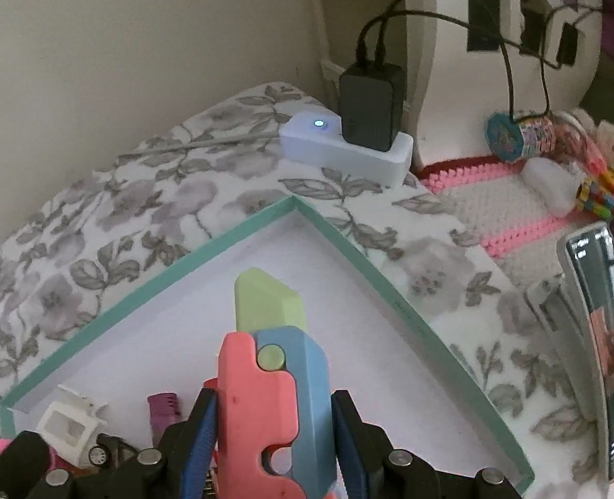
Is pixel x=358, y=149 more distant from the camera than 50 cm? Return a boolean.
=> False
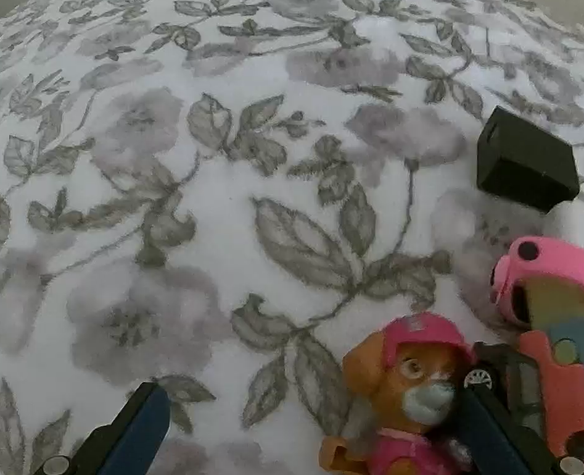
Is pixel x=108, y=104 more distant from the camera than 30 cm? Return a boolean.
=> False
